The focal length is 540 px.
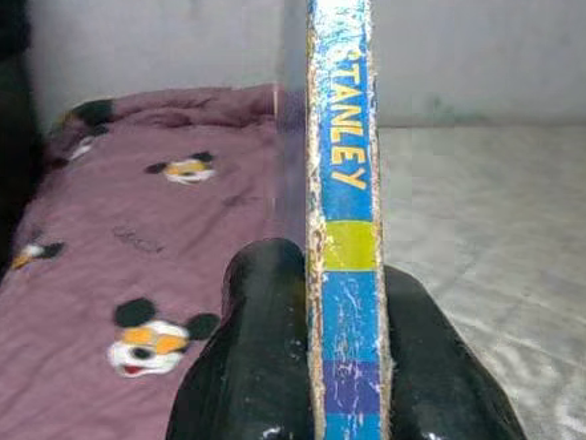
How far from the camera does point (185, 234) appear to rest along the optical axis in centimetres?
82.8

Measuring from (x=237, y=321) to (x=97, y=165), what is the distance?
40.77 inches

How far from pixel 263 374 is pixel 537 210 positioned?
39.27 inches

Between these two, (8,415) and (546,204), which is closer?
(8,415)

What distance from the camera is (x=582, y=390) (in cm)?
58.8

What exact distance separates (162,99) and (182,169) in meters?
0.269

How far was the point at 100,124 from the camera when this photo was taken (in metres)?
1.186

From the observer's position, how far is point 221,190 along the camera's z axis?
951 mm

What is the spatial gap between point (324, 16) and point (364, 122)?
0.021 m

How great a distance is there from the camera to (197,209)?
0.895m

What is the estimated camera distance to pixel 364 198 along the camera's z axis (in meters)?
0.073

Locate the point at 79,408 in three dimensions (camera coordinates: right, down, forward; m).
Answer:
(-0.214, 0.189, 0.531)

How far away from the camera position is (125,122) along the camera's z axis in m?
1.182

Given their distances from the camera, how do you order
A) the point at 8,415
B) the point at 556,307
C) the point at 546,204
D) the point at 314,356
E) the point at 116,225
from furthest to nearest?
the point at 546,204, the point at 116,225, the point at 556,307, the point at 8,415, the point at 314,356

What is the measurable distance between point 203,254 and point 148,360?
0.714ft

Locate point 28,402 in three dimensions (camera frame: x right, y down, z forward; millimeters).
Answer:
(-269, 185, 540)

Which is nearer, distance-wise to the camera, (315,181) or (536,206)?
(315,181)

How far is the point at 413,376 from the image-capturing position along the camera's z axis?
0.211ft

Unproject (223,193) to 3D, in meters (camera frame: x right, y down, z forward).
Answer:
(-0.121, -0.046, 0.941)

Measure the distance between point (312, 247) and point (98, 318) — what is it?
2.122 ft

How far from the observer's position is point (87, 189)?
0.951 metres

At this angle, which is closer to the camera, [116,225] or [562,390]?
[562,390]

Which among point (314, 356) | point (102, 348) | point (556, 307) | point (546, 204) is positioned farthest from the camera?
point (546, 204)
